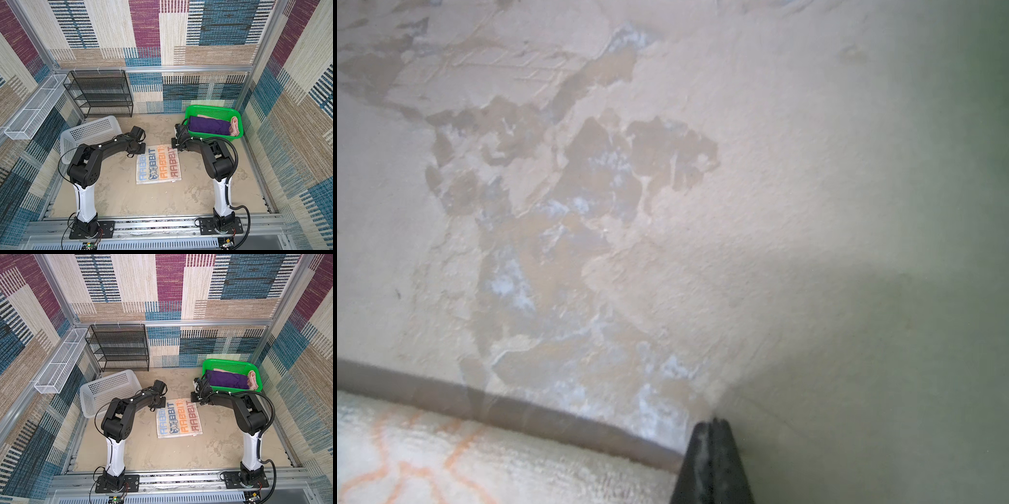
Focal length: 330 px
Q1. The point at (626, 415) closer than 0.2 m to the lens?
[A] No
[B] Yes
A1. B

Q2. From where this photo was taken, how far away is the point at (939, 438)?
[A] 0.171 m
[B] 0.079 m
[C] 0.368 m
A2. B

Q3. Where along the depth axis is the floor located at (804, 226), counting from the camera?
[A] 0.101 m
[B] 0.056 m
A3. A

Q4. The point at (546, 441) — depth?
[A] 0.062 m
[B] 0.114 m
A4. B

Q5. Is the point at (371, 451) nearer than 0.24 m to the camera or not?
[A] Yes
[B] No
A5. A

